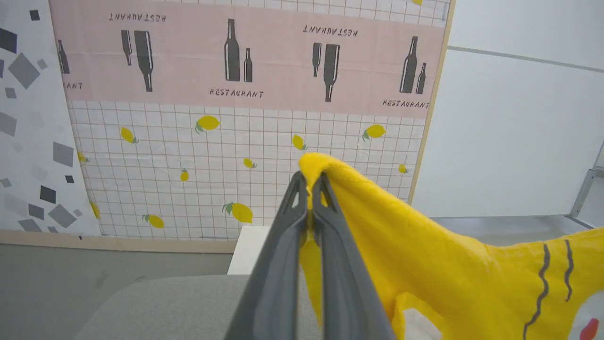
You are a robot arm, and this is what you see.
- point-to-point distance the lemon-printed grid backdrop seen at column 236, row 155–the point at column 161, row 186 (inches): 12
- d(the point at column 86, row 285, the point at column 349, row 250) (inches): 46
- real distance the point at column 458, row 268 to the point at column 493, row 178 (inches): 54
- the point at column 544, row 194 to the point at column 335, row 107 straight line (inches): 54
- the lemon-printed grid backdrop seen at column 236, row 155 observed depth (inches): 33
- estimated depth of the point at column 86, row 285 (inches): 32
